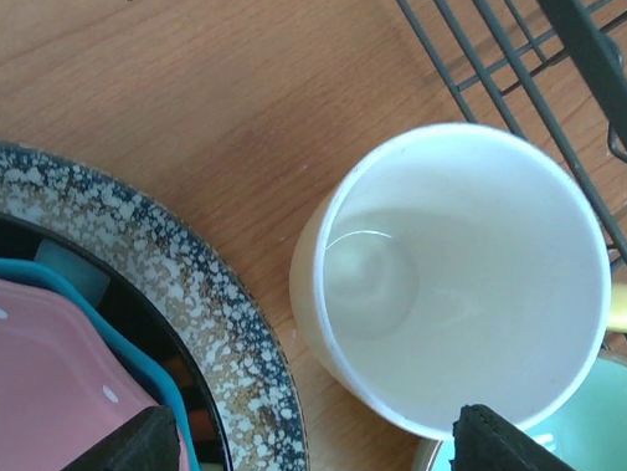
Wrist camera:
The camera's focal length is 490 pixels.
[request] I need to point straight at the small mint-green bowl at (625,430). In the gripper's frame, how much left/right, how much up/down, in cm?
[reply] 12.3 centimetres right, 7.0 centimetres down
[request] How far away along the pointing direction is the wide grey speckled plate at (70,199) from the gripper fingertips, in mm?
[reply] 107 millimetres
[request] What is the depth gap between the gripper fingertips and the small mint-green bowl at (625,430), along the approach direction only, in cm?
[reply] 7.3 centimetres
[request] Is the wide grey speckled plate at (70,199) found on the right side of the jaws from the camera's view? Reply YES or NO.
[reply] NO
